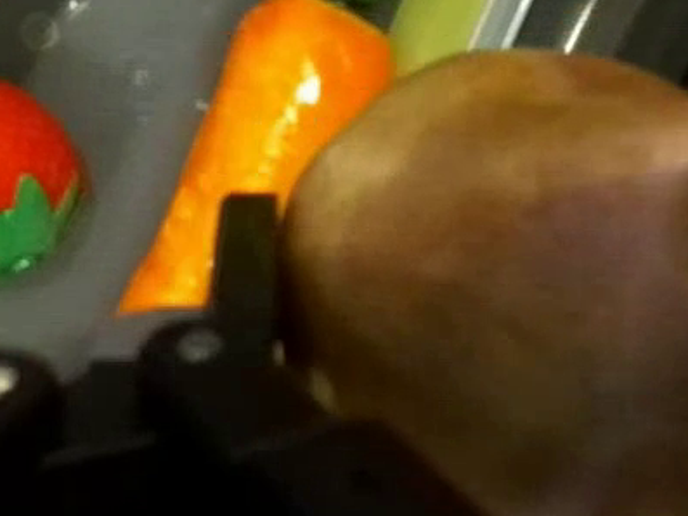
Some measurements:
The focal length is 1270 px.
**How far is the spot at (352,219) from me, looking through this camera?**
~140 mm

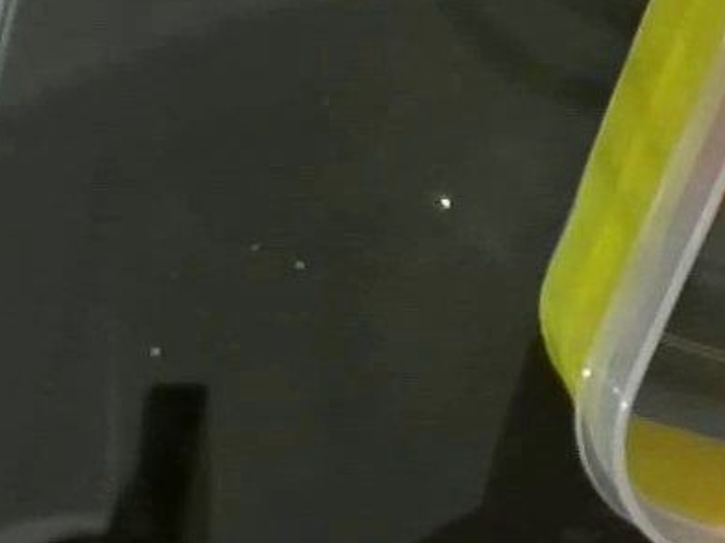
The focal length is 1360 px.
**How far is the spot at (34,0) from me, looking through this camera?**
~268 mm

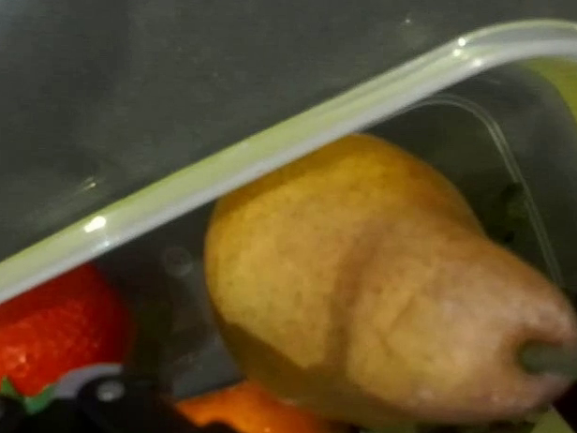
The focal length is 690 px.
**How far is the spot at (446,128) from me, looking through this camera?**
~188 mm

